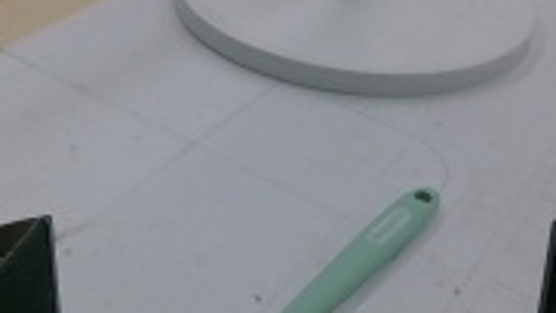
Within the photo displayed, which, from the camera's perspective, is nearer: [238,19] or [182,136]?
[182,136]

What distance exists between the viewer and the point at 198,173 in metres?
0.272

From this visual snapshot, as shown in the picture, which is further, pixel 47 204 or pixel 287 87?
pixel 287 87

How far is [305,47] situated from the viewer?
340mm

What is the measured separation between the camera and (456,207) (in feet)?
0.882

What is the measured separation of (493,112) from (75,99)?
0.649 feet

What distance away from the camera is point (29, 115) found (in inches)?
11.59

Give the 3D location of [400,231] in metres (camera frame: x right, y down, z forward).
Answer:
(0.045, 0.029, 0.250)

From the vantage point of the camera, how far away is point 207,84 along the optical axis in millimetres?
326

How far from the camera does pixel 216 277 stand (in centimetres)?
22.7

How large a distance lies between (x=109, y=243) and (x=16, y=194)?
0.152 ft

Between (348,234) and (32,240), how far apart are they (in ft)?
0.573

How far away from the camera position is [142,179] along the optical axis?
0.871ft

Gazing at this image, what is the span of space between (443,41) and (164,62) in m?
0.145

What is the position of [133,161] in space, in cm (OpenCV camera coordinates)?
(-6.0, 0.2, 27.5)

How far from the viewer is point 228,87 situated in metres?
0.326

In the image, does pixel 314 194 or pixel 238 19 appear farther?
pixel 238 19
